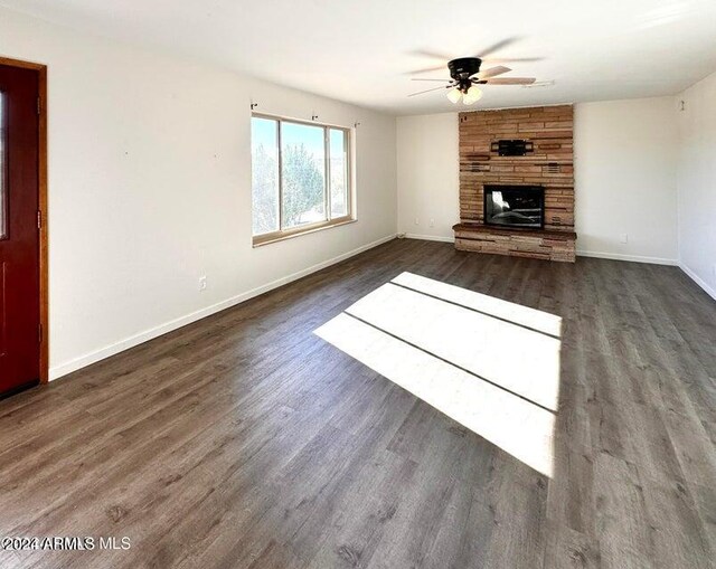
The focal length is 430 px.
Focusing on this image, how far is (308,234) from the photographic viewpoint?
581 centimetres

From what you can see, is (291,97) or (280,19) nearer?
(280,19)

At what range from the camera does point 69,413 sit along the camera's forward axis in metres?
2.57

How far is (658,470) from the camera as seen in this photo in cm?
200

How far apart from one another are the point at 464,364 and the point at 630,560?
1.72 meters

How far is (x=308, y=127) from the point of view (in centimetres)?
582

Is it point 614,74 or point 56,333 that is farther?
point 614,74

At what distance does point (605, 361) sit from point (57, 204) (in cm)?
407

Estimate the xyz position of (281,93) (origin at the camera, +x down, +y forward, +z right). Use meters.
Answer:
(-2.26, 5.05, -0.90)

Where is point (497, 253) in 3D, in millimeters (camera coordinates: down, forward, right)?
(-518, 7078, 2302)

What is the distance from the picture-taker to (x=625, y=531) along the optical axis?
165 centimetres

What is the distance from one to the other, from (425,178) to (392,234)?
1.24 meters

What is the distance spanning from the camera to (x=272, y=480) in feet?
6.47

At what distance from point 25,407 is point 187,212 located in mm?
2009

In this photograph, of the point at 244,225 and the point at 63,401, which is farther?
the point at 244,225

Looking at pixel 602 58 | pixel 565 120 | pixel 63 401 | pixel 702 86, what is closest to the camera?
pixel 63 401

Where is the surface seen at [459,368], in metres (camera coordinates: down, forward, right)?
(0.61, 3.14, 0.74)

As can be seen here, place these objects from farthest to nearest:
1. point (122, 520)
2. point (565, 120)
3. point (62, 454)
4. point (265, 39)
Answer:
point (565, 120)
point (265, 39)
point (62, 454)
point (122, 520)

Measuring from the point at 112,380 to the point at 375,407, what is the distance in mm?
1861

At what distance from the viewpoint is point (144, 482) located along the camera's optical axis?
1.97 metres

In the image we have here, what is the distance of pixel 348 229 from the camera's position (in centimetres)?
685

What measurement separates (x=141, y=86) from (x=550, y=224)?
6119 mm

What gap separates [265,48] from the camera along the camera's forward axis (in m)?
3.52
